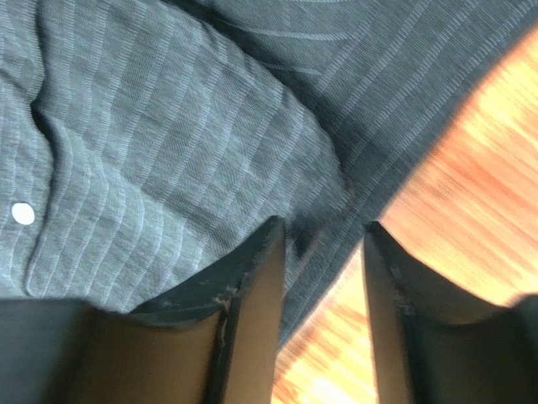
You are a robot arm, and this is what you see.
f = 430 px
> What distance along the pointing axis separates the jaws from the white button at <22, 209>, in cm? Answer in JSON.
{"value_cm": 4.5}
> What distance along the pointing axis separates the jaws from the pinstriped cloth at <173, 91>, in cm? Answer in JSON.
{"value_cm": 4.8}
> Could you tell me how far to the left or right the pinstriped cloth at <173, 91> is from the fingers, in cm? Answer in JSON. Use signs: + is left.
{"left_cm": 5.8}
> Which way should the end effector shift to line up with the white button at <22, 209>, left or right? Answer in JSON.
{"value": "left"}
